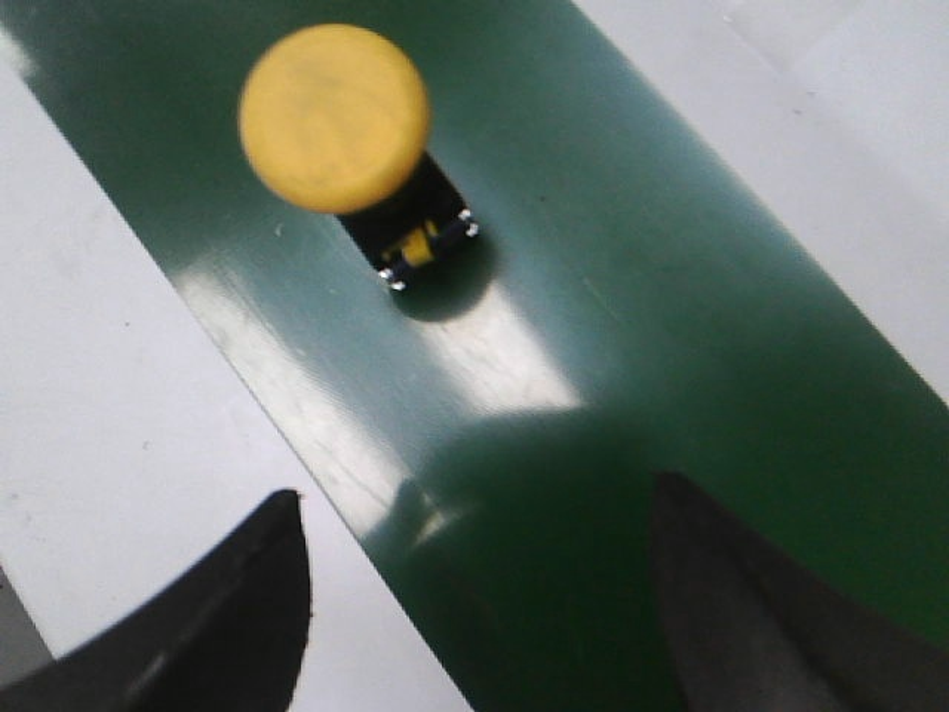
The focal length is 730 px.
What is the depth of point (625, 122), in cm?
20.9
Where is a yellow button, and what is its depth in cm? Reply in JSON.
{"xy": [334, 103], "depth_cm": 14.1}
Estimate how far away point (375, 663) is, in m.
0.266
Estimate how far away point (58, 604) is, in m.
0.279
